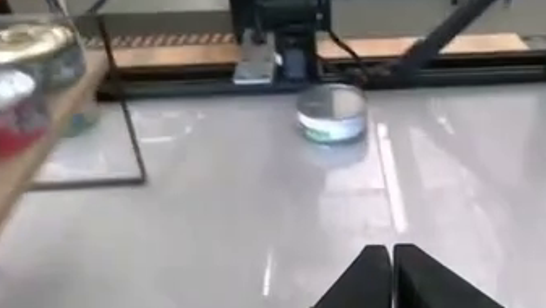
Any idea how far the spot at pixel (352, 174) is from the spot at pixel (477, 260), in inches?
=> 6.5 in
Estimate the distance from the camera to the spot at pixel (354, 128). Use inches.
=> 23.4 in
From where the camera stands, is the spot at pixel (300, 179) or the spot at pixel (477, 260) closer?
=> the spot at pixel (477, 260)
depth from camera for the spot at pixel (287, 162)
Use inches.
=> 22.9 in
Which is more close to camera, the spot at pixel (214, 85) or the spot at pixel (352, 174)?
=> the spot at pixel (352, 174)
Quick one: depth of the spot at pixel (284, 151), in inches?
=> 23.6 in
